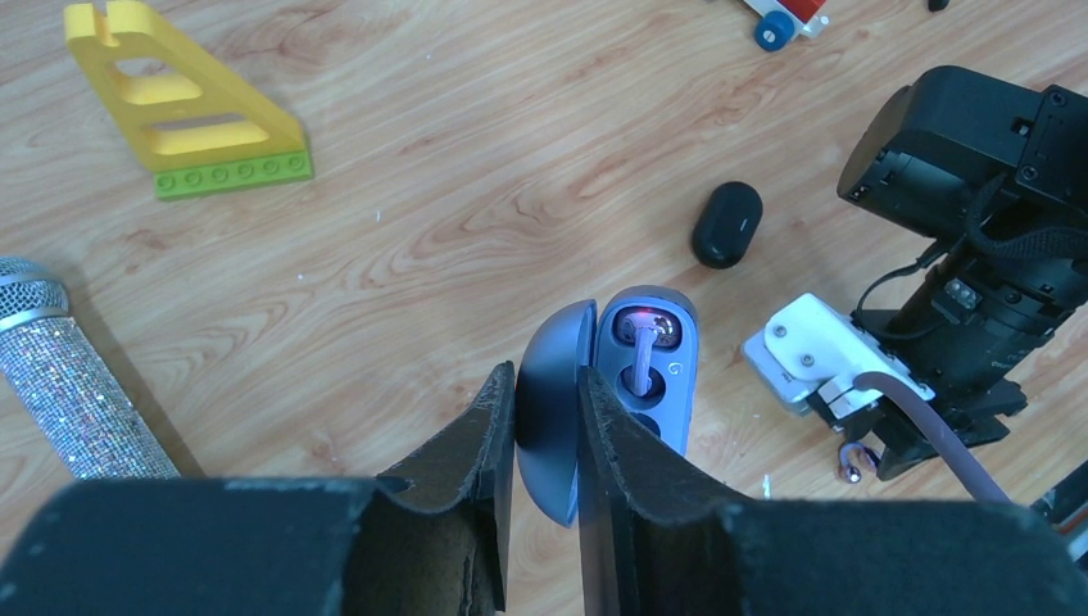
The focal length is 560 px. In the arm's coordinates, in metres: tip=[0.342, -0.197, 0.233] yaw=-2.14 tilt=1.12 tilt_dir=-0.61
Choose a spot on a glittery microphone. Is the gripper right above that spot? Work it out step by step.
Glittery microphone: at (58, 375)
Going straight down, the gripper lands at: (548, 378)
Error right in the image ~ -0.251 m
Error up in the image ~ 0.014 m
Image right, in the arm's axes = (cos(yaw), sin(yaw)) = (cos(-2.14), sin(-2.14)) = (-0.539, -0.842)
Image up, in the arm's axes = (-sin(yaw), cos(yaw)) = (0.842, -0.539)
Move = error right * image right + error up * image up = -0.251 * (-0.539, -0.842) + 0.014 * (0.842, -0.539) = (0.147, 0.204) m
Goal = tip + move = (0.342, -0.197) + (0.147, 0.204) = (0.489, 0.007) m
Distance to move = sqrt(0.147**2 + 0.204**2) = 0.251 m
Lined up (within 0.02 m)? 0.251 >= 0.02, so no
